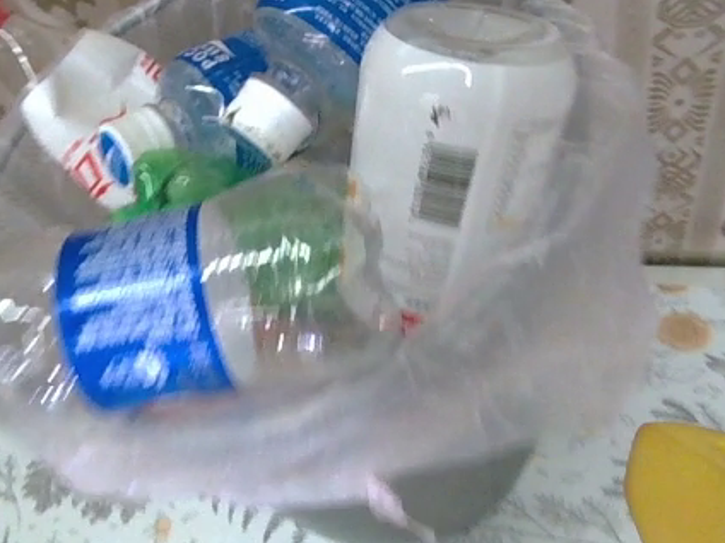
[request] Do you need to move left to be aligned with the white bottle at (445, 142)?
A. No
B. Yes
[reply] A
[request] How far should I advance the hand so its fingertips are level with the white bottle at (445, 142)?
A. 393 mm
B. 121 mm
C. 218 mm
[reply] B
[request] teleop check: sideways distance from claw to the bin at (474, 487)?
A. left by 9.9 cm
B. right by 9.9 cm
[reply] B
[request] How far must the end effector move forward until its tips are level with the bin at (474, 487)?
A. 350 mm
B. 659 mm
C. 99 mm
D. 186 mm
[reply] D
